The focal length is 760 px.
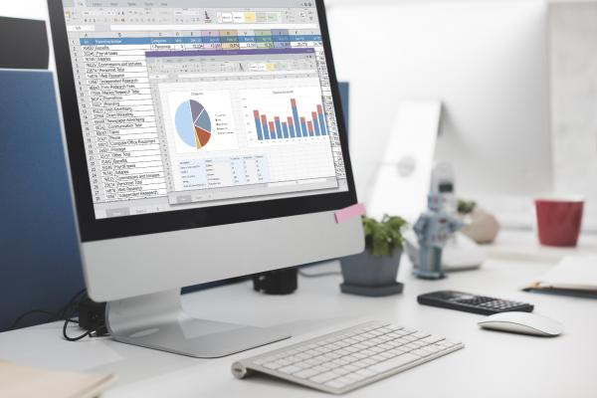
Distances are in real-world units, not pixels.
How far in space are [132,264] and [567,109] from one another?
185cm

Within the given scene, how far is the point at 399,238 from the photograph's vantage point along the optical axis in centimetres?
142

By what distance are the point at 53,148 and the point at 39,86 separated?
0.11 meters

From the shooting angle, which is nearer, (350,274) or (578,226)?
(350,274)

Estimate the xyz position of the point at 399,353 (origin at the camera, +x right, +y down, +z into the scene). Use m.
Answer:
(0.13, 0.20, 0.99)

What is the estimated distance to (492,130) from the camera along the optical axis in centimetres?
180

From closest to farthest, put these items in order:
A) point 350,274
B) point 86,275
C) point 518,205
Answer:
point 86,275 < point 350,274 < point 518,205

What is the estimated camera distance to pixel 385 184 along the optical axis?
202cm

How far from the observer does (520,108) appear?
1.75 metres

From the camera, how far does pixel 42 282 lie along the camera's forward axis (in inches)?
50.1

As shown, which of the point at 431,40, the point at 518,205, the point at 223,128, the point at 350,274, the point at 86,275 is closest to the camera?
the point at 86,275

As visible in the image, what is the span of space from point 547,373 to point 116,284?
553 mm

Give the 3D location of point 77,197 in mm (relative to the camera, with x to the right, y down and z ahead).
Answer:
(-282, -2, 968)

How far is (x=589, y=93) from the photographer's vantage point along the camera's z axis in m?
2.42

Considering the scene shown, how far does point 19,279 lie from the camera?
1239mm

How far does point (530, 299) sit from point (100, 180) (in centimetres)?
80

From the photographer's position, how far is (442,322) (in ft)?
3.95

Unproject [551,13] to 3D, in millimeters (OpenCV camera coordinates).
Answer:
(819, -600, 2455)

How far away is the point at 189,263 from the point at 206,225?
0.20ft

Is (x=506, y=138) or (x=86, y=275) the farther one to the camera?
(x=506, y=138)

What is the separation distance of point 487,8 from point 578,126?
0.91 m

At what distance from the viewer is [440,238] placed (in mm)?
1552

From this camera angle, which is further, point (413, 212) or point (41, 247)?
point (413, 212)
